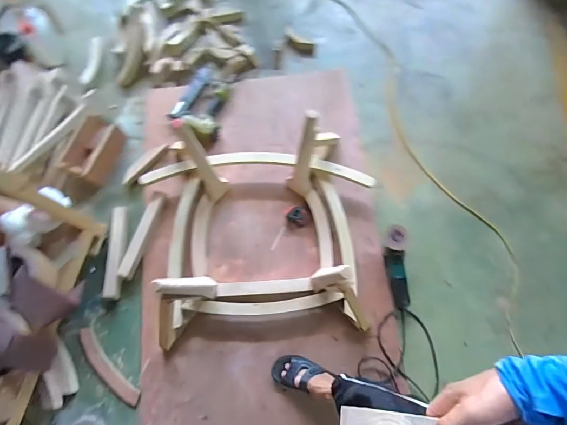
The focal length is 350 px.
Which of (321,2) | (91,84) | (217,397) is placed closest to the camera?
(217,397)

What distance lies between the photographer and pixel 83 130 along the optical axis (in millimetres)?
1495

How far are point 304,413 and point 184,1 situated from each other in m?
1.922

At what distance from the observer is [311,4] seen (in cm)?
179.2

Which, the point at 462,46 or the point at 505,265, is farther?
the point at 462,46

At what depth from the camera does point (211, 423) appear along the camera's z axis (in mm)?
1227

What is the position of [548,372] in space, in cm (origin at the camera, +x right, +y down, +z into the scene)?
(25.8, 15.6, 34.5)

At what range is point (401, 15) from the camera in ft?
5.834

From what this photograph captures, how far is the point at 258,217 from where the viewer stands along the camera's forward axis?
139.9 centimetres

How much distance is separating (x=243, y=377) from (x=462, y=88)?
1.516 meters

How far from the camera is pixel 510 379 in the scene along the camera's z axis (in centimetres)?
36.1

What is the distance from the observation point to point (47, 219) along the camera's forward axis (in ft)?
3.760

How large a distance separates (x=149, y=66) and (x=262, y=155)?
76.5 cm

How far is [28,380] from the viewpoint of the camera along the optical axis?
3.645ft

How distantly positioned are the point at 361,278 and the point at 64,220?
3.481 feet

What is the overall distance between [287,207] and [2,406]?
3.562 ft

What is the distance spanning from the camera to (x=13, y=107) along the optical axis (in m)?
1.459

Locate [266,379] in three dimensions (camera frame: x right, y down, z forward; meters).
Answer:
(-0.060, 0.589, 1.248)

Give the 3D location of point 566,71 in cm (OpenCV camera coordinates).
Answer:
(124.9, -62.4, 156.1)

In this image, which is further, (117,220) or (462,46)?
(462,46)

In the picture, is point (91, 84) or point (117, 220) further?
point (91, 84)

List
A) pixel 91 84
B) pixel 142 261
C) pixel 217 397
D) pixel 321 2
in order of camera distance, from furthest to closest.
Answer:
pixel 321 2 → pixel 91 84 → pixel 142 261 → pixel 217 397

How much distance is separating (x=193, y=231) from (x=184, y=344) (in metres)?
0.413
